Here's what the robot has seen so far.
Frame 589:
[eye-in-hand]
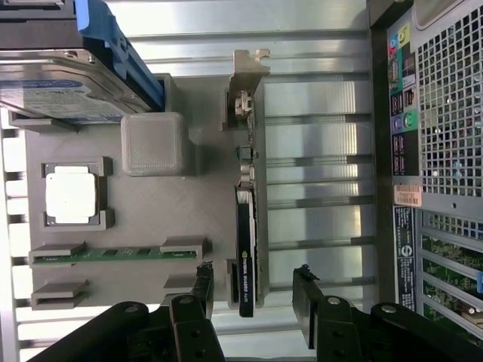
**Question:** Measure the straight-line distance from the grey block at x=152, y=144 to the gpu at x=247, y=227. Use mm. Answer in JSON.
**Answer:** {"value_mm": 93}

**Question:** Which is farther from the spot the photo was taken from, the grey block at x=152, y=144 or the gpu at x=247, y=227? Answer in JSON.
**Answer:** {"value": "gpu"}

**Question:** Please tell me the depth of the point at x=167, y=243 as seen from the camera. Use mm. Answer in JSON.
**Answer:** {"value_mm": 264}

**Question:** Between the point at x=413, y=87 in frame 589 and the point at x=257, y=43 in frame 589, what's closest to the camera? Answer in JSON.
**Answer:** {"value": "point at x=413, y=87 in frame 589"}

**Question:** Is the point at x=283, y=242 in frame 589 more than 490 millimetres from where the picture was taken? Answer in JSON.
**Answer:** {"value": false}

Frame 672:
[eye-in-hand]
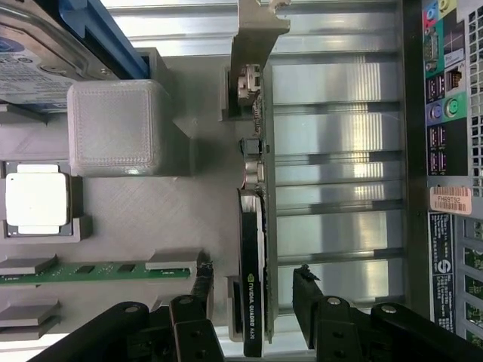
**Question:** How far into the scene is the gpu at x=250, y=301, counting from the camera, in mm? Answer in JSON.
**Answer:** {"value_mm": 156}

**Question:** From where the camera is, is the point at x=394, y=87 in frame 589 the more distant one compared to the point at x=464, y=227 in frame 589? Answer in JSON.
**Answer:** {"value": true}

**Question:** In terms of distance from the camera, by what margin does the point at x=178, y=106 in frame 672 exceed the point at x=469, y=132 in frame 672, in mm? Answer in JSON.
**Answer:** {"value_mm": 45}

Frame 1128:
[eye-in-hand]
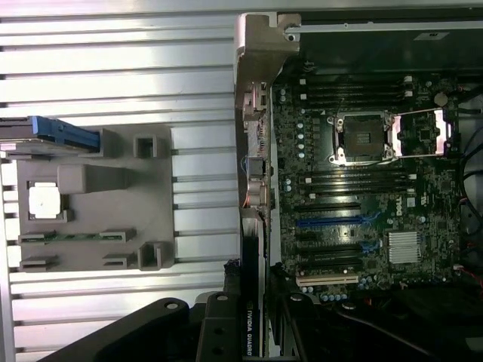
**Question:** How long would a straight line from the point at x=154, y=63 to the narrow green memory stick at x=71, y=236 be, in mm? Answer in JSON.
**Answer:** {"value_mm": 273}

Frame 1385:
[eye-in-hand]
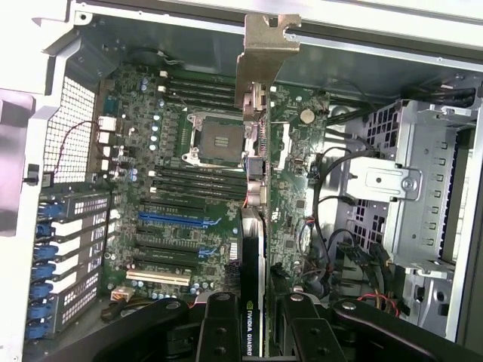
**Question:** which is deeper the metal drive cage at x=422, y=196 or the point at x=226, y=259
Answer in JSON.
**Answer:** {"value": "point at x=226, y=259"}

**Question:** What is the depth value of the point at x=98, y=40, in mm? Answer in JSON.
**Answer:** {"value_mm": 304}

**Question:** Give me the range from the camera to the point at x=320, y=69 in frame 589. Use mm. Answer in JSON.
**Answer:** {"value_mm": 281}

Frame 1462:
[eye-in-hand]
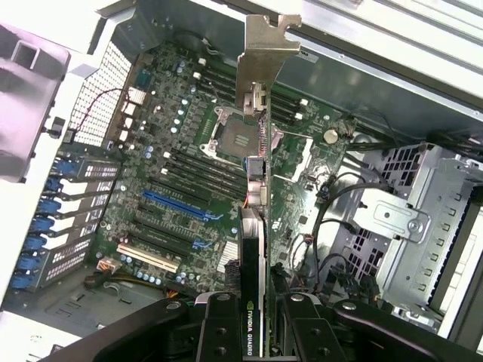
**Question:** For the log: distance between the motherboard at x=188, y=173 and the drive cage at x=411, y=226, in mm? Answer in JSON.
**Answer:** {"value_mm": 287}

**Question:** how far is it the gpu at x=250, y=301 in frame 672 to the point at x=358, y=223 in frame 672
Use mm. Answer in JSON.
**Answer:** {"value_mm": 126}

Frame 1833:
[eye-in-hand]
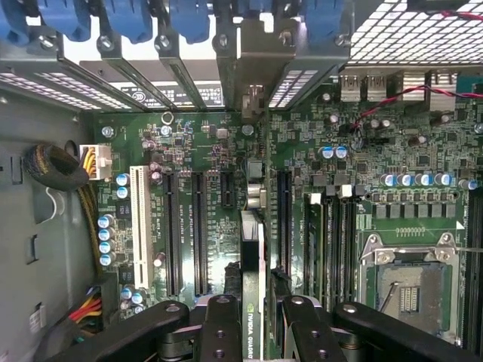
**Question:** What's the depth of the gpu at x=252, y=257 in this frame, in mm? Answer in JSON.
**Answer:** {"value_mm": 131}

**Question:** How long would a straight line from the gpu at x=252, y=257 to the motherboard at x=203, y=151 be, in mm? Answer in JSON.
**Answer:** {"value_mm": 105}

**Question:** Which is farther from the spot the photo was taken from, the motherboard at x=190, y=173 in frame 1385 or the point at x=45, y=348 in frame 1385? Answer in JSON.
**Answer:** {"value": "motherboard at x=190, y=173 in frame 1385"}

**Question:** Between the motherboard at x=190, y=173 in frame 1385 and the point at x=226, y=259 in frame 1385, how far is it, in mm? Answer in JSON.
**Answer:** {"value_mm": 131}

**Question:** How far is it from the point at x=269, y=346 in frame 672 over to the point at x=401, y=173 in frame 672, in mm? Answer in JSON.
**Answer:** {"value_mm": 175}

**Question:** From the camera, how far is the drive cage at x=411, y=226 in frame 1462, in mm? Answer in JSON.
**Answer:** {"value_mm": 342}

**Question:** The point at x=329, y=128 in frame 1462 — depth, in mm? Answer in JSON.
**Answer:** {"value_mm": 417}

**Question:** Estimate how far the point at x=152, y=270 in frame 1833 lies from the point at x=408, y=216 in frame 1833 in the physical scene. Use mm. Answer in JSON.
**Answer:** {"value_mm": 190}

